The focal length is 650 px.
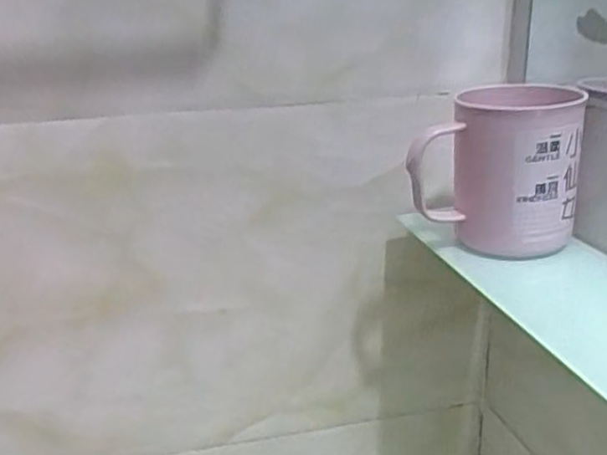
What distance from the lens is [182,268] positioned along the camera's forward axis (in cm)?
50.2

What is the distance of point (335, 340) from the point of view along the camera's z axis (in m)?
0.568

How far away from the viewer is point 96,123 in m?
0.452

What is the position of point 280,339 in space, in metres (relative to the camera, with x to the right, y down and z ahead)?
(-0.019, 0.095, 0.548)

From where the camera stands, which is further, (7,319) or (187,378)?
(187,378)

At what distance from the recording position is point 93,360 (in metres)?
0.511

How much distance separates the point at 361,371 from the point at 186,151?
261mm

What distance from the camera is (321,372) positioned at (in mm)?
577

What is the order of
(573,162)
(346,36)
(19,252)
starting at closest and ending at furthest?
1. (573,162)
2. (19,252)
3. (346,36)

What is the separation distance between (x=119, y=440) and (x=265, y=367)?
13.8 centimetres

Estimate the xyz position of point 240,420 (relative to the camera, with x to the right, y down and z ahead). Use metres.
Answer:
(-0.055, 0.170, 0.571)

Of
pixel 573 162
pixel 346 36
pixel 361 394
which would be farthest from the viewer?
pixel 361 394

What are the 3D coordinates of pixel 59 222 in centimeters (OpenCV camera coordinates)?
(-17.8, -0.4, 47.2)

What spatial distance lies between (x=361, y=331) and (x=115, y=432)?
0.226 m

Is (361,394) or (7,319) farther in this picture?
(361,394)

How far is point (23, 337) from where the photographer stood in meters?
0.494

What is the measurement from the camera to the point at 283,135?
491mm

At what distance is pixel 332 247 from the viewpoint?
526 millimetres

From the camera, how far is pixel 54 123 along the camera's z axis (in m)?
0.446

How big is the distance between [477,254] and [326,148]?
0.481 ft

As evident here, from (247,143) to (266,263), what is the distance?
0.097 m

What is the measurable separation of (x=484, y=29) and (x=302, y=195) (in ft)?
0.700

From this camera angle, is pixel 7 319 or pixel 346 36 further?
pixel 346 36
